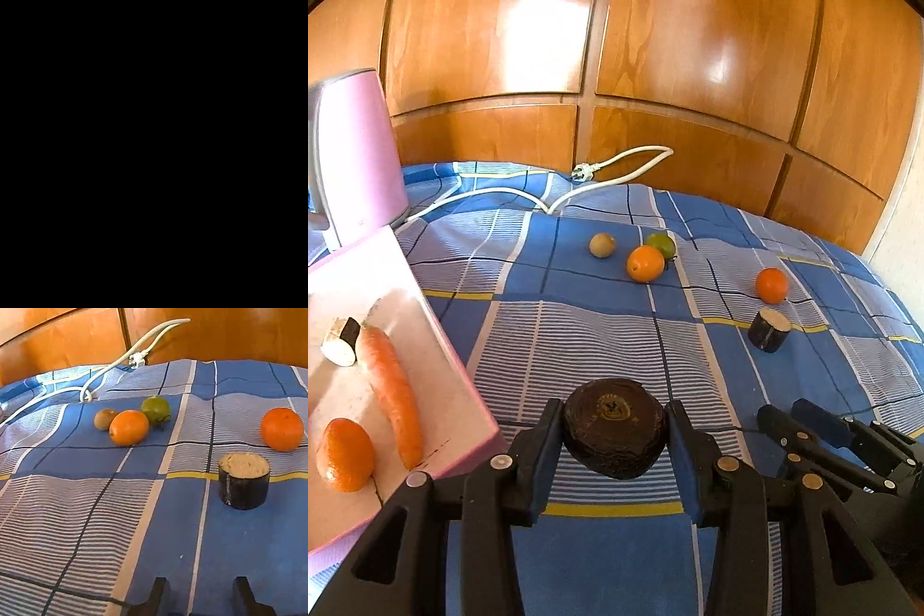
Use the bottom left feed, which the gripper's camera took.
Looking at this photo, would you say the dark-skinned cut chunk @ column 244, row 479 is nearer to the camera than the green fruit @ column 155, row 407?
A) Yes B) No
A)
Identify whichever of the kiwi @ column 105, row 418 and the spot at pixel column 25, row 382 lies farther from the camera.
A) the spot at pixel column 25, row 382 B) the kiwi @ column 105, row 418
A)
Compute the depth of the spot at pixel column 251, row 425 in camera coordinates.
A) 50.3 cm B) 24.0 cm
B)
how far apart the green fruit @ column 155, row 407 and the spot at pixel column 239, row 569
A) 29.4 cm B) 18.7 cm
B)
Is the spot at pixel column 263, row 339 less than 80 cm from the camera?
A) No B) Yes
B)
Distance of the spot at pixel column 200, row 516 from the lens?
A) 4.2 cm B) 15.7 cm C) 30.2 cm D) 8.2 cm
B)
